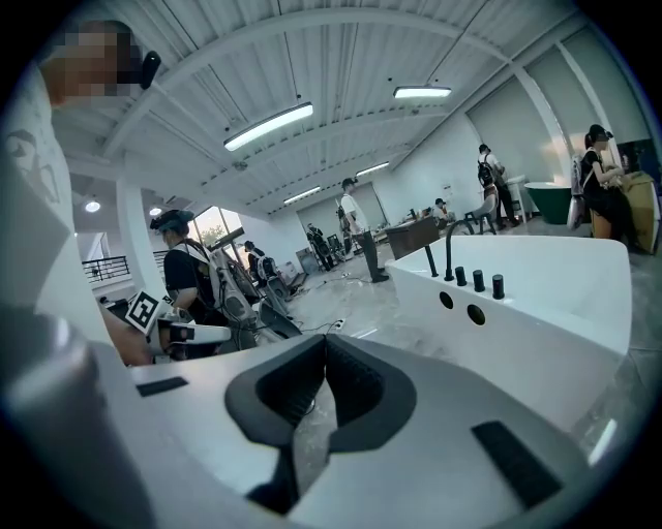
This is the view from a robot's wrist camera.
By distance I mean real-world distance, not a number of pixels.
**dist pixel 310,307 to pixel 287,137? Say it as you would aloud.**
ten feet

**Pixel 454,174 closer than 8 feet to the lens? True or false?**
false

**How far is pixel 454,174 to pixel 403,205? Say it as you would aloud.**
seven feet

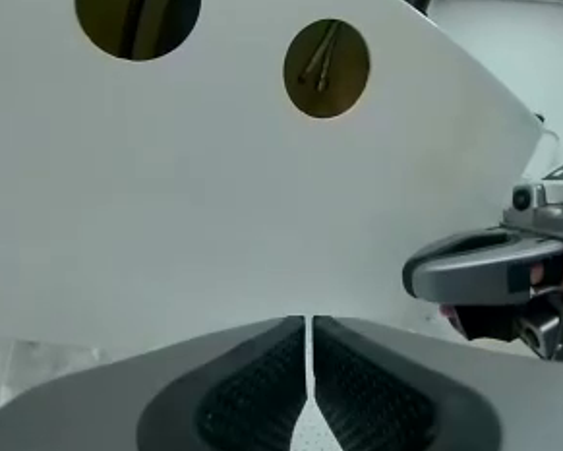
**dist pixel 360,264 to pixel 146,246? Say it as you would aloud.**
one foot

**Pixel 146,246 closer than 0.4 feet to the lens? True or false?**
false

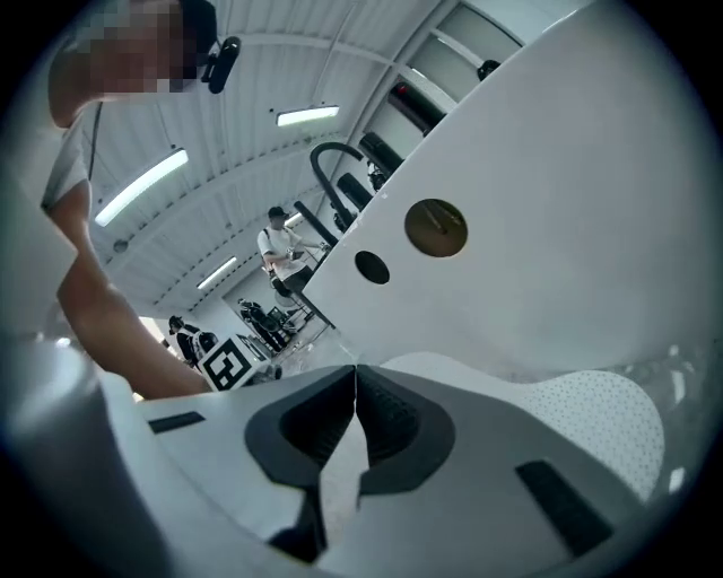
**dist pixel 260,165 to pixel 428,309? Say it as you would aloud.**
eleven feet

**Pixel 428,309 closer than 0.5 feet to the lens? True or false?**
false

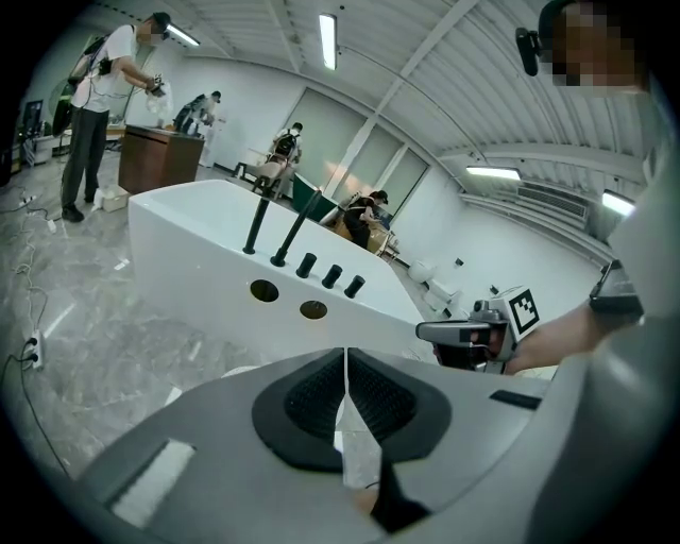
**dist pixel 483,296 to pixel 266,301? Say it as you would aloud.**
eleven feet

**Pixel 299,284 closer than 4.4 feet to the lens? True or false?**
true

